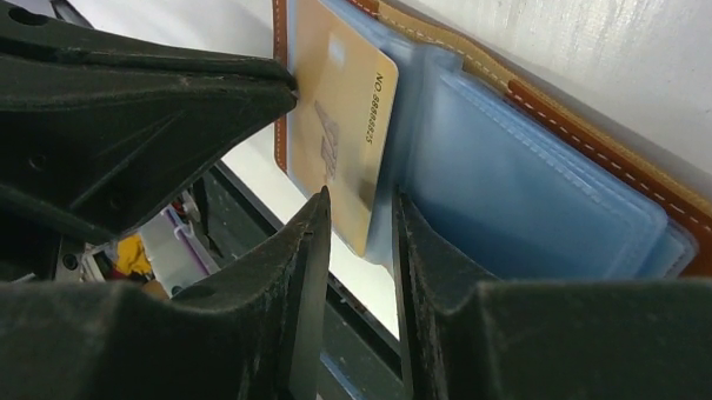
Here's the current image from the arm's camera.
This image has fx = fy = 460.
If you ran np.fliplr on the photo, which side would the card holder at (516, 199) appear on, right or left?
Left

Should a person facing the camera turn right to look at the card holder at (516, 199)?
No

